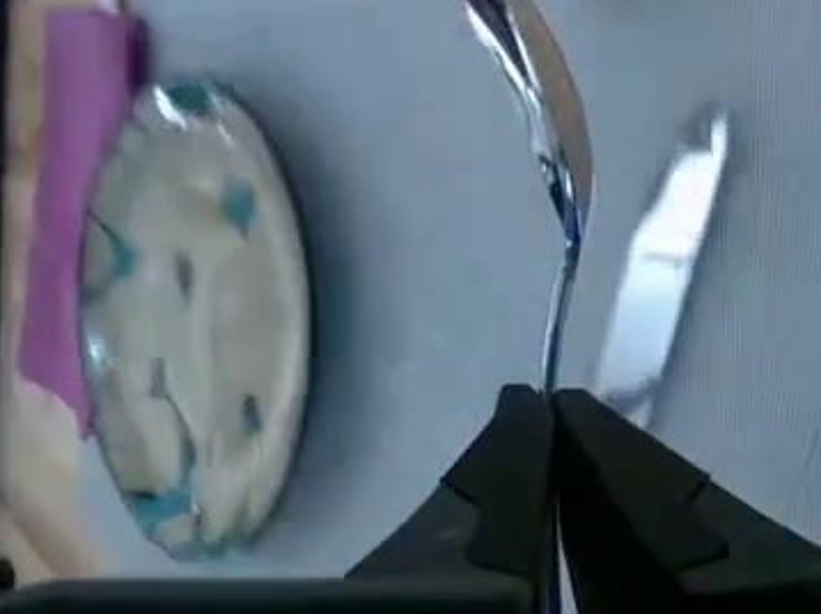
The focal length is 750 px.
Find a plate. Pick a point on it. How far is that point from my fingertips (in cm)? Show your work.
Where the fingertips would meet: pixel (559, 427), depth: about 10.9 cm
Plate: pixel (198, 319), depth: about 34.8 cm
Forward = object depth - fingertip depth = 34.8 - 10.9 = 23.9 cm
Right of the fingertips: about -14.5 cm
Down from the fingertips: about -0.9 cm
Total distance = sqrt(forward^2 + right^2 + down^2) = sqrt(23.9^2 + (-14.5)^2 + (-0.9)^2) = 28.0 cm
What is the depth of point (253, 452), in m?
0.308
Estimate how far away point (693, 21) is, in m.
0.189
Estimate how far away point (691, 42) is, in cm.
19.0
